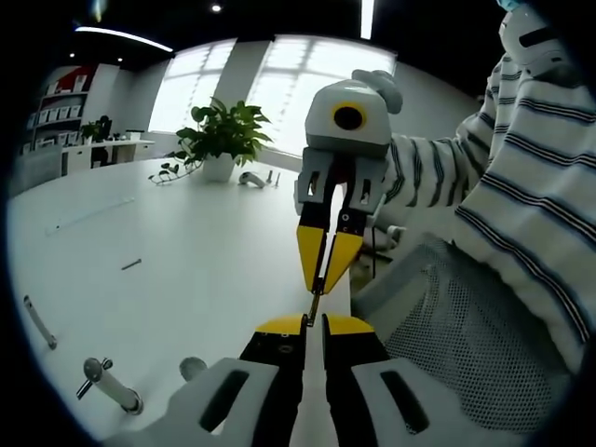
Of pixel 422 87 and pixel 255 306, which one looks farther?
pixel 422 87

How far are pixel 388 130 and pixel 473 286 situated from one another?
18.5cm

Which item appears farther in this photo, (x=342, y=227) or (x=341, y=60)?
(x=341, y=60)

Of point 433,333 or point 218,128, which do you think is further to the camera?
point 218,128

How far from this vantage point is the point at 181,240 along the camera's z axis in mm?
301

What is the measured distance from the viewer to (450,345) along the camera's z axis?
135mm

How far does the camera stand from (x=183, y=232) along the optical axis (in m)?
0.329

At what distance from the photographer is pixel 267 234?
1.433 feet

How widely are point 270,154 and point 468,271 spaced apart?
2.454 metres

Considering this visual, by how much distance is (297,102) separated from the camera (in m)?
2.124

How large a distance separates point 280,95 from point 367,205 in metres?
2.626

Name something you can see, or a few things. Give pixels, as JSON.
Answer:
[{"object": "single cotter pin", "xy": [316, 300]}]

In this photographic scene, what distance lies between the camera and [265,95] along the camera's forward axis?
2132 mm

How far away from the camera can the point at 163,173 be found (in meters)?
0.515

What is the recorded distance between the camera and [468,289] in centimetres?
15.8

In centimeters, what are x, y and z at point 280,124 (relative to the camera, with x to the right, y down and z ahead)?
(-38.1, -130.4, 223.1)

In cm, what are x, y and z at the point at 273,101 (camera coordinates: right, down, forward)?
(-48.9, -164.2, 214.9)

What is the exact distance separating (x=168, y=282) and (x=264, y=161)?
7.778ft
